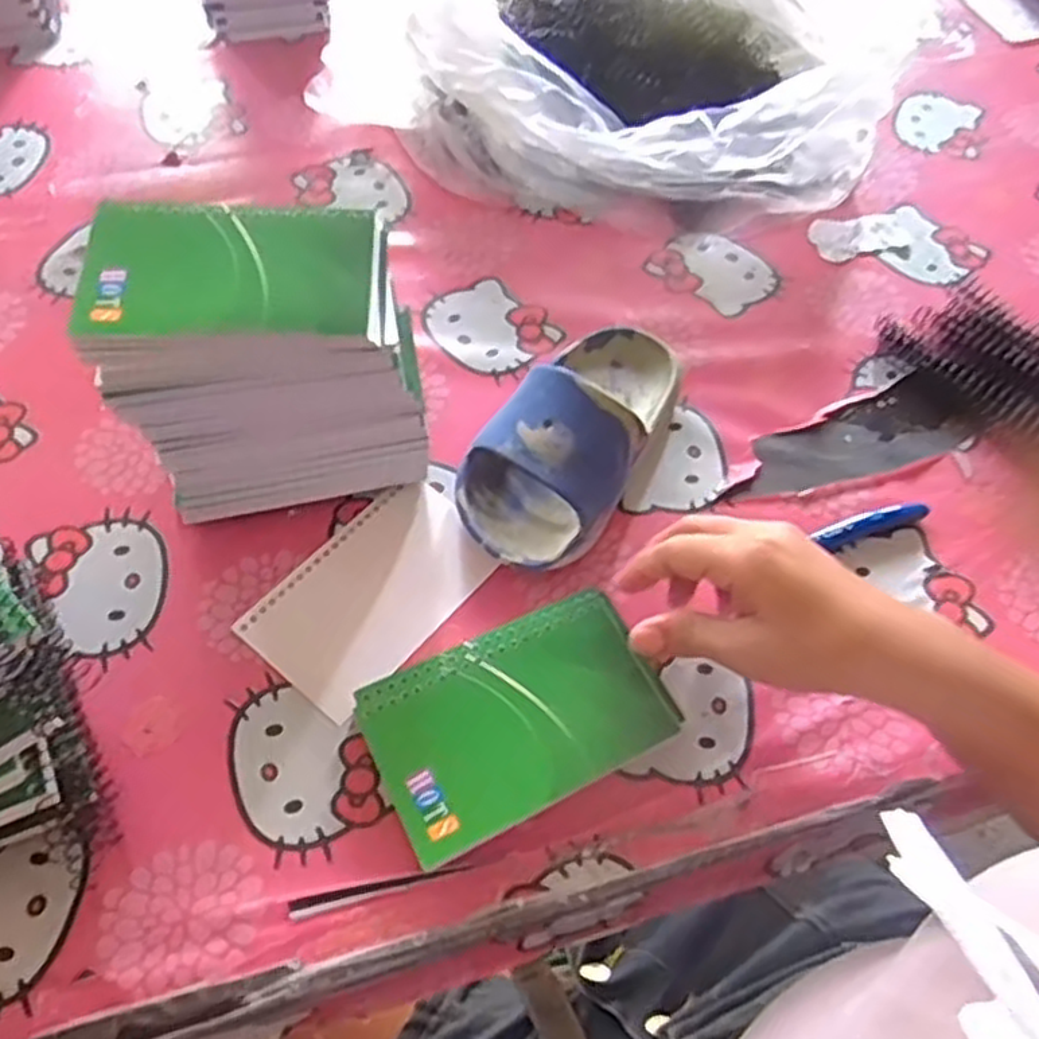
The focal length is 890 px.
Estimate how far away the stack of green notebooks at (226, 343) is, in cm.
46.4
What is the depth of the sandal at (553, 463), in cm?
49.3
